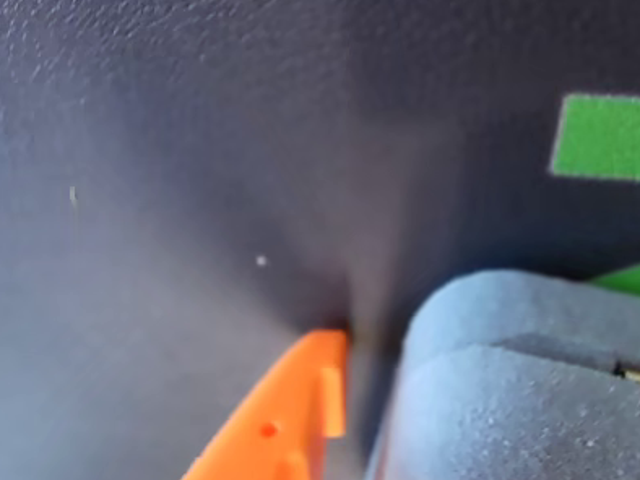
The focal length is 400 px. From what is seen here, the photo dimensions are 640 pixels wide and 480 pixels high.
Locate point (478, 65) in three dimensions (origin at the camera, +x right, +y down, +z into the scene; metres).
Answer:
(0.034, -0.037, 0.079)

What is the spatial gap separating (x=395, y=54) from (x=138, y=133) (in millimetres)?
66

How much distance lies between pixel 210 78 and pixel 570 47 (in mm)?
78

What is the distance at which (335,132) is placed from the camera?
92mm

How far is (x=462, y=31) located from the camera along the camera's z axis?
0.251 ft

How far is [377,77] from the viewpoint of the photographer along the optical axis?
0.275 feet

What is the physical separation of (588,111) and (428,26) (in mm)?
39

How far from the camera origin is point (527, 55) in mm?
77

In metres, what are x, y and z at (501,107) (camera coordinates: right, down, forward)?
(0.040, -0.029, 0.083)

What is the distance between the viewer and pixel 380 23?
78mm

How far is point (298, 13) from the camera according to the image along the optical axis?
0.262 ft

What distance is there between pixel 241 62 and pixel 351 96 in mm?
26

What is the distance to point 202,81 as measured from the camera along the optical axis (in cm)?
9.1

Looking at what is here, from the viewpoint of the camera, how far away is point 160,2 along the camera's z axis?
0.08 meters

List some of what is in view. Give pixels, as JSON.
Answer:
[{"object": "usb", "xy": [590, 445]}]
